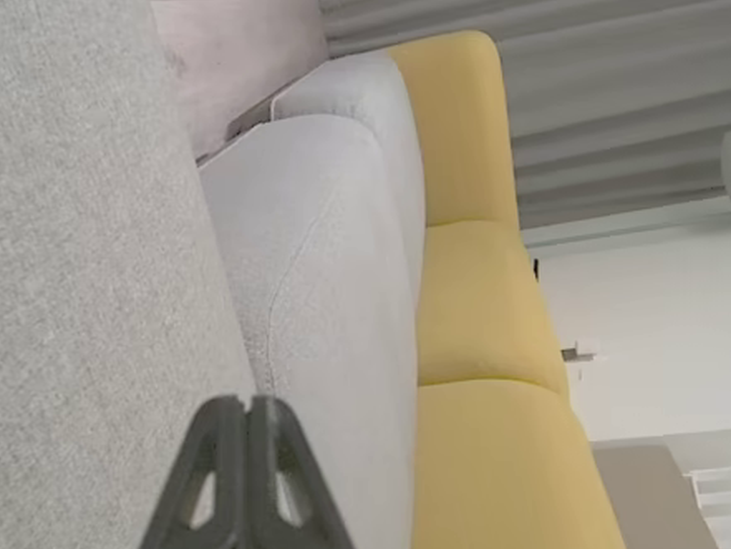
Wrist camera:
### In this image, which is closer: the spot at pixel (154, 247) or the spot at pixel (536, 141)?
the spot at pixel (154, 247)

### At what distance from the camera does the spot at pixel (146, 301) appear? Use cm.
about 27 centimeters

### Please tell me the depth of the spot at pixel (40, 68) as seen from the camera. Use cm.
about 23 centimeters

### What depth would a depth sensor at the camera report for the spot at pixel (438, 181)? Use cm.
about 288 centimeters

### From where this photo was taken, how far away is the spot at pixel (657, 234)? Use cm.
about 346 centimeters

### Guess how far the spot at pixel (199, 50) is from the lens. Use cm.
about 171 centimeters

